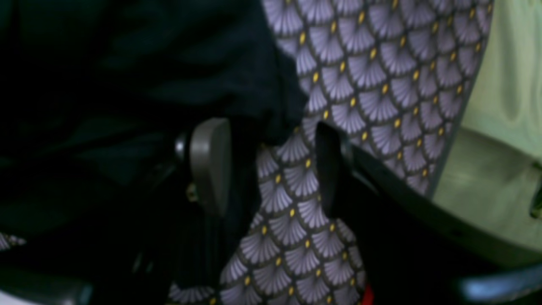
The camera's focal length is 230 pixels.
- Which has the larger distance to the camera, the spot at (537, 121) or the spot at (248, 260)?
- Farther: the spot at (537, 121)
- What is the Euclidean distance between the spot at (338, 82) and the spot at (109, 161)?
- ~15.7cm
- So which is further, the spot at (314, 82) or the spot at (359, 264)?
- The spot at (359, 264) is further away.
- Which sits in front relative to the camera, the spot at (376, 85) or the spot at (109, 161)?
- Going with the spot at (109, 161).
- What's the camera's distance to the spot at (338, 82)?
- Approximately 17.6cm.
